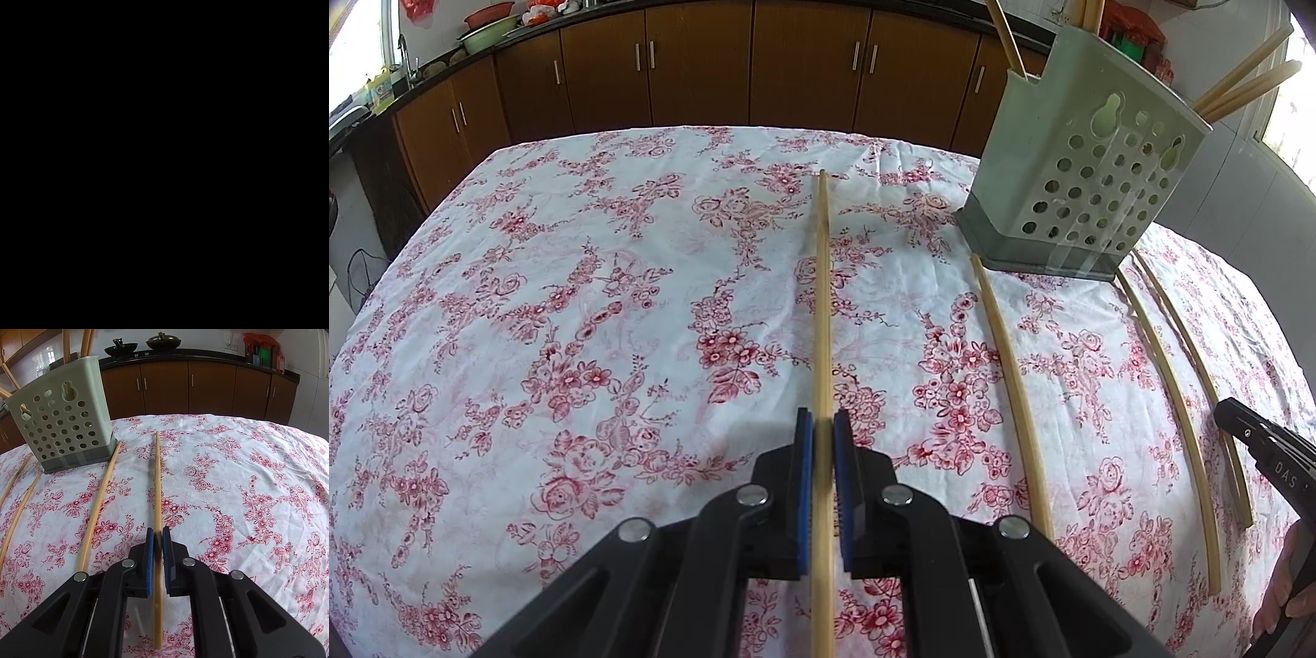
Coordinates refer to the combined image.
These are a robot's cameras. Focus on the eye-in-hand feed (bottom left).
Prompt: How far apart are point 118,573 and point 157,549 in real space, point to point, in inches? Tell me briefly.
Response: About 2.2 inches.

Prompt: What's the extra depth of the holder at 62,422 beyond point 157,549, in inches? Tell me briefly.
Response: My estimate is 1.2 inches.

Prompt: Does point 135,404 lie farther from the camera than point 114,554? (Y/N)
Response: Y.

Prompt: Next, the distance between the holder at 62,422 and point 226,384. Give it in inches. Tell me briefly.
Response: Around 53.9 inches, point to point.

